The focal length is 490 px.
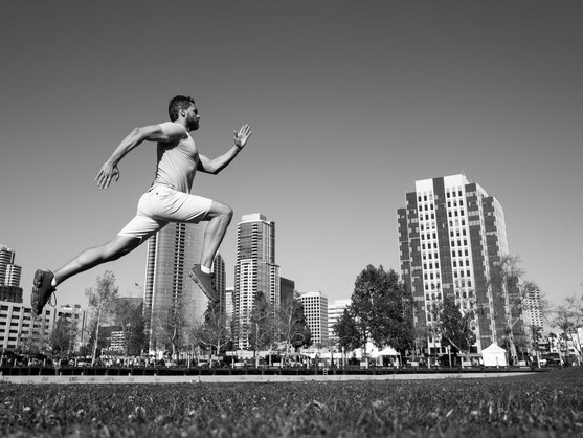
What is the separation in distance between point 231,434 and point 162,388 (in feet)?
19.0

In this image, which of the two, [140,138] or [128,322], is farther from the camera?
[128,322]

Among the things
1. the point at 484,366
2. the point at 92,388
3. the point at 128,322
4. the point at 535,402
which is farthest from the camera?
the point at 128,322

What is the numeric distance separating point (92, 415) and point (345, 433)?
202 cm

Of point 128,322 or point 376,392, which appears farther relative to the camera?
point 128,322

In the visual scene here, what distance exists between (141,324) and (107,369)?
144 feet

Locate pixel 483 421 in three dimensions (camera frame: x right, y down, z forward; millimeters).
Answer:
(1142, 1208, 2914)

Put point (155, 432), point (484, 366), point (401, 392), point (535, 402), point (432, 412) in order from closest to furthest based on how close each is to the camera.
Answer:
point (155, 432)
point (432, 412)
point (535, 402)
point (401, 392)
point (484, 366)

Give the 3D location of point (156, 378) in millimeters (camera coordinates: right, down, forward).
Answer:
(-6784, 8028, 25049)

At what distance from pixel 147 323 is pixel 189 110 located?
7811 cm

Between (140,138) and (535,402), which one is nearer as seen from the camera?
(535,402)

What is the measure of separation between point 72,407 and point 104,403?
407 millimetres

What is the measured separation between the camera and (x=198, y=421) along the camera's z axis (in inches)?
119

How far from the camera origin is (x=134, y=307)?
2872 inches

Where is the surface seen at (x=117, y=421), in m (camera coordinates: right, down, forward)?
(-1.11, 1.30, 3.20)

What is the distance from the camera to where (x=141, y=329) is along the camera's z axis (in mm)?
77071

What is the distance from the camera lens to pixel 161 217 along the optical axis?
248 inches

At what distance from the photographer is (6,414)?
356cm

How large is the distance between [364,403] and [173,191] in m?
3.60

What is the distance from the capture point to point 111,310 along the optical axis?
200ft

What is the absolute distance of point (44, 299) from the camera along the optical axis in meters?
6.30

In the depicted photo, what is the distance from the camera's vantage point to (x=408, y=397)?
15.1 feet

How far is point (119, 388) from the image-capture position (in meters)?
7.57
